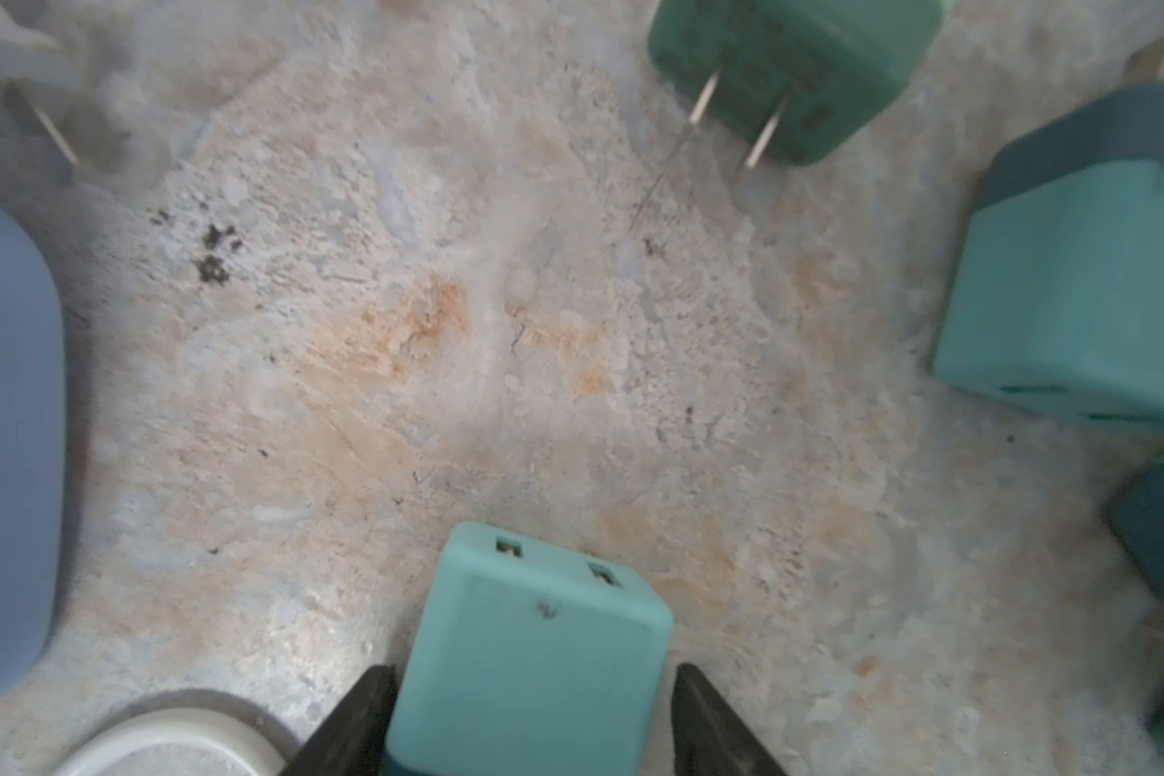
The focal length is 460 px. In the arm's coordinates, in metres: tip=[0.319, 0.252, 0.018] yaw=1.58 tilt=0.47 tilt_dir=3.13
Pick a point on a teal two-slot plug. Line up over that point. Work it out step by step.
Teal two-slot plug: pixel (530, 664)
Where the gripper would land: (516, 695)
Gap right in the image: about 0.001 m
Gap up in the image: about 0.017 m
Image right, in the arm's axes = (cos(yaw), sin(yaw)) = (cos(1.58), sin(1.58)) = (-0.009, 1.000)
Image up, in the arm's axes = (-sin(yaw), cos(yaw)) = (-1.000, -0.009)
Move = gap right * image right + gap up * image up = 0.001 * (-0.009, 1.000) + 0.017 * (-1.000, -0.009) = (-0.017, 0.001) m
Goal = tip + move = (0.319, 0.252) + (-0.017, 0.001) = (0.302, 0.253) m
Distance to move = sqrt((-0.017)^2 + 0.001^2) = 0.017 m
Already lined up (within 0.02 m)? 0.017 < 0.02, so yes
